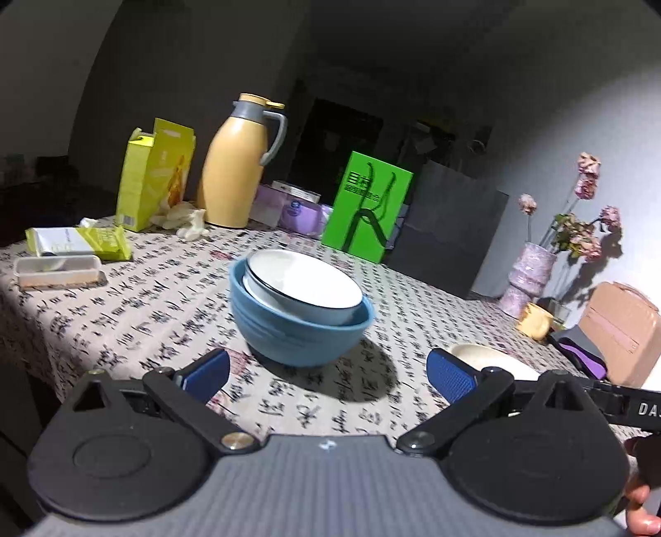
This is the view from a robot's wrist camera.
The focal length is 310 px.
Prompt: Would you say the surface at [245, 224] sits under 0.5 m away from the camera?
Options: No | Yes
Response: No

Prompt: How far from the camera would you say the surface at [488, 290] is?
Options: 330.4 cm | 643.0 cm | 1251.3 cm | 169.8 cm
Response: 169.8 cm

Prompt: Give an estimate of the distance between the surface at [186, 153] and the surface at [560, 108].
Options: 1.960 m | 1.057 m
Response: 1.960 m

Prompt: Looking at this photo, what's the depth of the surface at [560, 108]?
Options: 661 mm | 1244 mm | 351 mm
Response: 1244 mm

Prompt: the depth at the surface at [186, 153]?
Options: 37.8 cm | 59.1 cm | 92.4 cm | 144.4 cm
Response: 59.1 cm

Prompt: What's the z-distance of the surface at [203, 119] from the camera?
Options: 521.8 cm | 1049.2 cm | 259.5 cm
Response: 259.5 cm

